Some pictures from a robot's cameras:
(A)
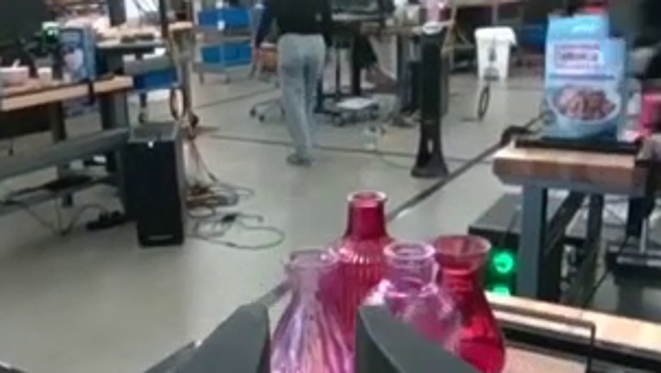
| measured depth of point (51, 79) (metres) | 3.90 |
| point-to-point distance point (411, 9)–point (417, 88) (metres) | 0.86 |
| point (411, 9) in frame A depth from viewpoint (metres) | 5.71 |
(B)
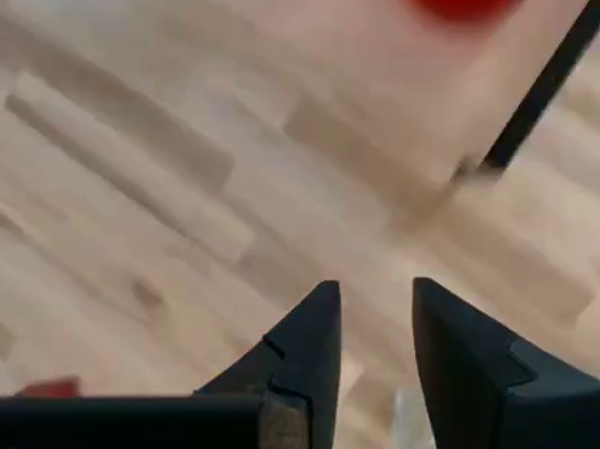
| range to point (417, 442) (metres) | 0.39 |
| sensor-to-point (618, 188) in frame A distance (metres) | 1.72 |
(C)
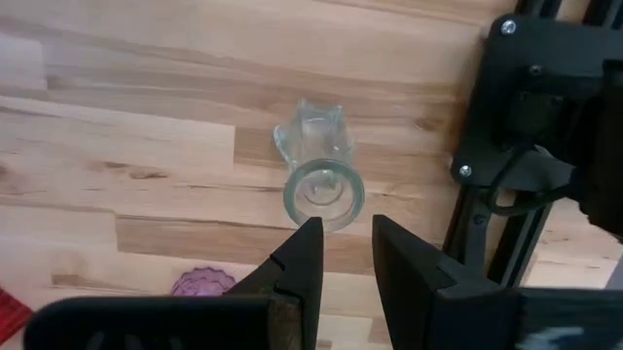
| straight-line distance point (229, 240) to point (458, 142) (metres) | 0.22 |
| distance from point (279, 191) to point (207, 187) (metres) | 0.06 |
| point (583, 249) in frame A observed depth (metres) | 2.53 |
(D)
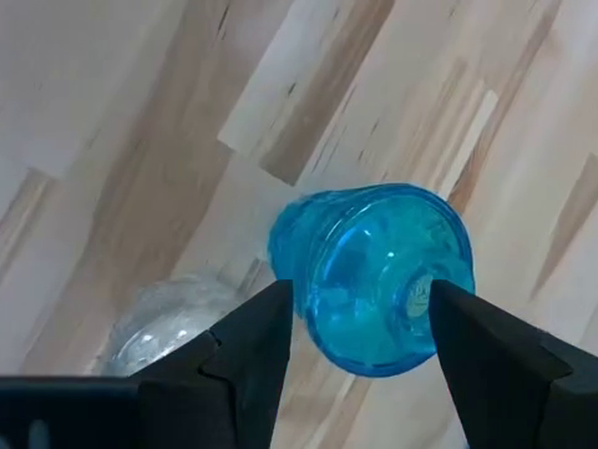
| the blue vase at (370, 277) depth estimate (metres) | 0.13 |
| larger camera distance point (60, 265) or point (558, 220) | point (558, 220) |
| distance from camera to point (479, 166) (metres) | 0.24 |
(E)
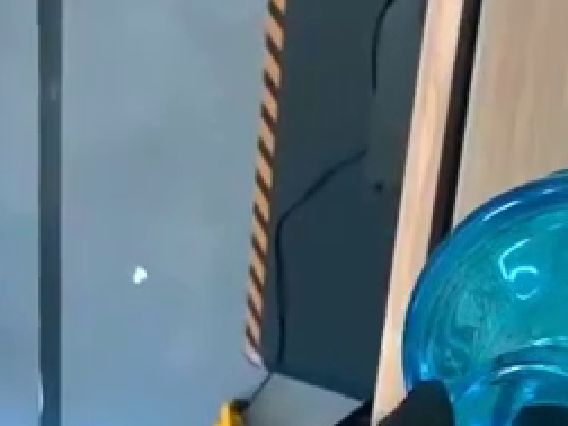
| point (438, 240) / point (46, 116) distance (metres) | 1.56 |
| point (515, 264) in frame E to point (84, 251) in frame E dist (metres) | 1.74 |
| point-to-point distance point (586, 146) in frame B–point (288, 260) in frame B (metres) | 0.26 |
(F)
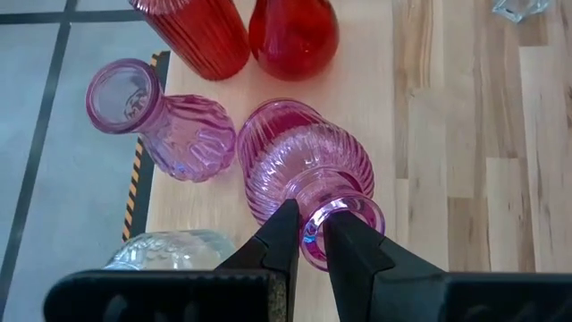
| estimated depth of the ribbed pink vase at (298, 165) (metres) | 0.12 |
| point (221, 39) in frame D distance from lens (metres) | 0.18 |
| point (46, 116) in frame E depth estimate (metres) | 1.79 |
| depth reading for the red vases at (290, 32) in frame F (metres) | 0.19 |
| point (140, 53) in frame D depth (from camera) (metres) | 0.17 |
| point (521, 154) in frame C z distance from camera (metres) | 0.22 |
